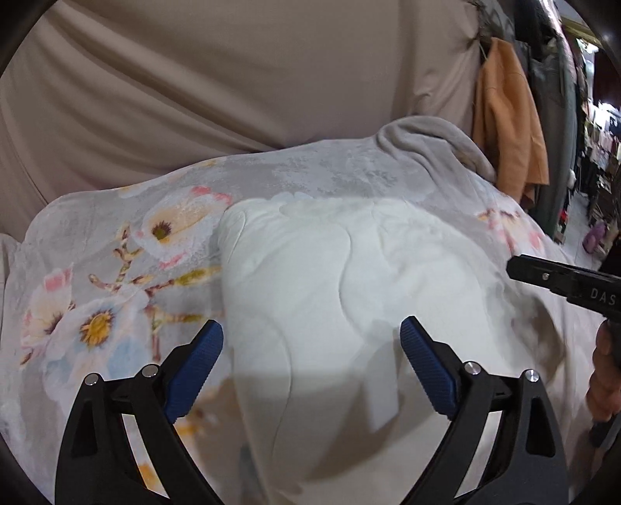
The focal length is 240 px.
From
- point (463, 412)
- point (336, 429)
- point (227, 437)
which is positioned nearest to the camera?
point (463, 412)

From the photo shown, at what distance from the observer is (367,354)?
4.36 inches

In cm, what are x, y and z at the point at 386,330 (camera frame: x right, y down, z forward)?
(4.1, 4.2, 11.9)

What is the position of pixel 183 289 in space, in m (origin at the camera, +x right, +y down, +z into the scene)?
(-0.159, 0.047, 0.269)

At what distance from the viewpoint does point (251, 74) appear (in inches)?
14.49

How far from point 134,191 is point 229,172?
0.23m

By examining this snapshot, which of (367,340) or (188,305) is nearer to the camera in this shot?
(367,340)

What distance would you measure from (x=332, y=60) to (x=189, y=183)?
1.326 ft

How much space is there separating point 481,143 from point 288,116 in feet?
1.88

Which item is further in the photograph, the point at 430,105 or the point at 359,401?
the point at 430,105

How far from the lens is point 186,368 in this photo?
0.07 m

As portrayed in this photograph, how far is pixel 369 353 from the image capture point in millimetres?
111

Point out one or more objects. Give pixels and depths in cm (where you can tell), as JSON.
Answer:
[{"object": "grey floral blanket", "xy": [117, 253], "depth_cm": 30.0}, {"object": "beige curtain", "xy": [233, 78], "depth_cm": 35.9}, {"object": "white quilted garment", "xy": [330, 272]}, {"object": "orange garment", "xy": [505, 117]}]

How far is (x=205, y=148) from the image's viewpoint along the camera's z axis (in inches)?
18.05

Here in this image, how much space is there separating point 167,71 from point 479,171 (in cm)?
78.6

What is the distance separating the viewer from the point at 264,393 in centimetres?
10.7

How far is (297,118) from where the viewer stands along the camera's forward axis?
489 millimetres

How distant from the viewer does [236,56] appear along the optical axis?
32.4 centimetres
